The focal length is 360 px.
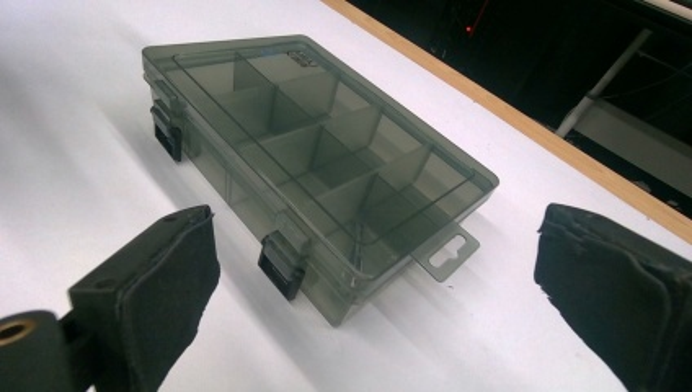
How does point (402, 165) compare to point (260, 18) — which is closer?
point (402, 165)

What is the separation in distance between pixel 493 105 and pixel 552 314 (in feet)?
1.028

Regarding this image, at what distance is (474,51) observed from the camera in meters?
1.813

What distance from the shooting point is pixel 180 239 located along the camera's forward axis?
0.073m

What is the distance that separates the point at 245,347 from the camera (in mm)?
161

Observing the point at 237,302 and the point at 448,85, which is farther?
the point at 448,85

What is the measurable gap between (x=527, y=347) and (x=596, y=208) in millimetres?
186

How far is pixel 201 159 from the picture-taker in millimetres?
213

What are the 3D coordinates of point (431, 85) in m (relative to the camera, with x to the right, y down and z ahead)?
(0.098, -0.125, 0.403)

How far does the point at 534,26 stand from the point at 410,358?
1.688m

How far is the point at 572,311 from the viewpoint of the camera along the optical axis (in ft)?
0.258

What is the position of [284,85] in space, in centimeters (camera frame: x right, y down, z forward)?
(-4.2, -7.7, 24.8)

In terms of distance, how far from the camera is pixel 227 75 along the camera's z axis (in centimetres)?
26.4

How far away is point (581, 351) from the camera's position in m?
0.207

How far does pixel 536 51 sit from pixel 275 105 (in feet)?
5.083

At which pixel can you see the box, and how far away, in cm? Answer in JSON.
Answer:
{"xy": [310, 154], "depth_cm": 23.5}

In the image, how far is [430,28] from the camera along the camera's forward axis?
4.710 ft

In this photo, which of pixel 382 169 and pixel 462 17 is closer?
pixel 382 169
